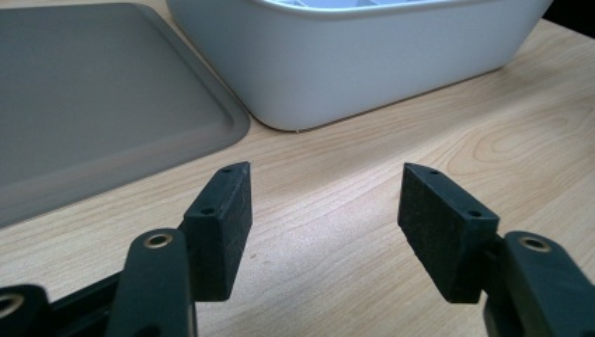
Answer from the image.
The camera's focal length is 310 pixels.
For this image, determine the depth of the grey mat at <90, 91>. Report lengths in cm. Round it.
20
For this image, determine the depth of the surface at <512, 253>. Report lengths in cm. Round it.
6
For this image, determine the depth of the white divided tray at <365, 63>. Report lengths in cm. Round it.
18
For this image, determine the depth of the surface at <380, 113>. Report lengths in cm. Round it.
23
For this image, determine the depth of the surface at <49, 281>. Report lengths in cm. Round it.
12
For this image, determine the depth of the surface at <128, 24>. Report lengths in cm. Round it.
27
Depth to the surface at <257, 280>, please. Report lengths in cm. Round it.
13
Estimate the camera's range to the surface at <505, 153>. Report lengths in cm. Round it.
22
